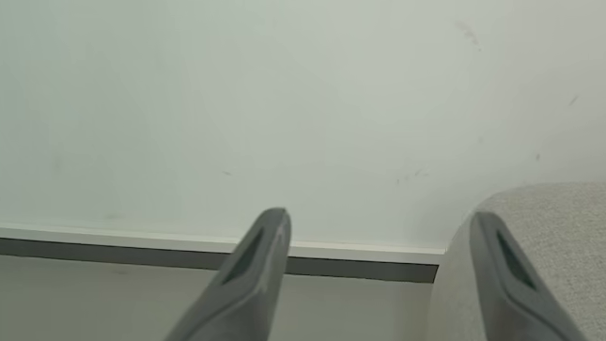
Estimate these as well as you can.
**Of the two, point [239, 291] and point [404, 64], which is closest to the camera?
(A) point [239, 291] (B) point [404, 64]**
A

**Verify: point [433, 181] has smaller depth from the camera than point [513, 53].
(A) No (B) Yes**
A

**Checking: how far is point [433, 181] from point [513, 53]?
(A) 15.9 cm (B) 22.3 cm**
B

